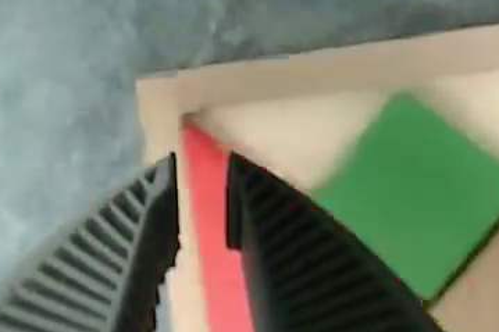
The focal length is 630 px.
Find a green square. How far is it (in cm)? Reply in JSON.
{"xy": [419, 191], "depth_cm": 14.9}
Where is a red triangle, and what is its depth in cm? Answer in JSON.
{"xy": [210, 295], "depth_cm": 15.7}
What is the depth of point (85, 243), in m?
0.10
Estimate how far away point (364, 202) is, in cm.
15.1
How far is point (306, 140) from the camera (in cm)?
15.6
